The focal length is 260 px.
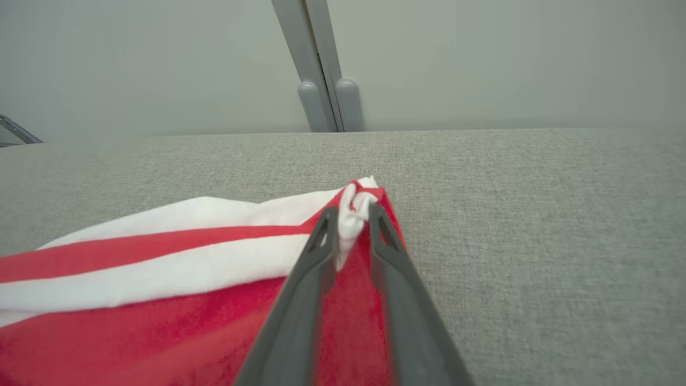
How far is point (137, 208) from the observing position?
194 mm

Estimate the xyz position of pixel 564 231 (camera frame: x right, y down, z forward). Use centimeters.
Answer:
(12.0, 2.1, 14.2)

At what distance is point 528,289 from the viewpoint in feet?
0.417

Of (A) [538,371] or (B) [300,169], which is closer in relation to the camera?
(A) [538,371]

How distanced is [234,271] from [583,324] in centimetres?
16.5

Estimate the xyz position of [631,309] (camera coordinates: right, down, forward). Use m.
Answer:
(0.132, 0.053, 0.116)

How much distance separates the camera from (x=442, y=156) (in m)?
0.189

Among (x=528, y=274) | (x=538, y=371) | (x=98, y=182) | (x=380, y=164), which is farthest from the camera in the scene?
(x=98, y=182)

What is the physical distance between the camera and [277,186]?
7.52 inches

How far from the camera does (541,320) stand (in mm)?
119

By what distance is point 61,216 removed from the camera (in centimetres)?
20.0

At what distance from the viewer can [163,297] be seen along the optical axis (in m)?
0.137

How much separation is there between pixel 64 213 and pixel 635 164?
0.418 meters

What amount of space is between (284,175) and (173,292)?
9.9cm

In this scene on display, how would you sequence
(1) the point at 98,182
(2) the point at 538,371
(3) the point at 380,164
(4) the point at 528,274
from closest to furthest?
1. (2) the point at 538,371
2. (4) the point at 528,274
3. (3) the point at 380,164
4. (1) the point at 98,182

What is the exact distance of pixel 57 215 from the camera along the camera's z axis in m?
0.202

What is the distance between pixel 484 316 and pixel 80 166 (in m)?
0.348

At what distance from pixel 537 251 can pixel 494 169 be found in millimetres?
60

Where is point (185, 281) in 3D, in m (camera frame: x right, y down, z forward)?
(-0.083, 0.046, 0.136)

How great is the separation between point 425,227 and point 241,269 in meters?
0.103

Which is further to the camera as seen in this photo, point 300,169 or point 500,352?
point 300,169

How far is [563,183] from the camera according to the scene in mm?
164

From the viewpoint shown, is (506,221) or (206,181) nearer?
(506,221)
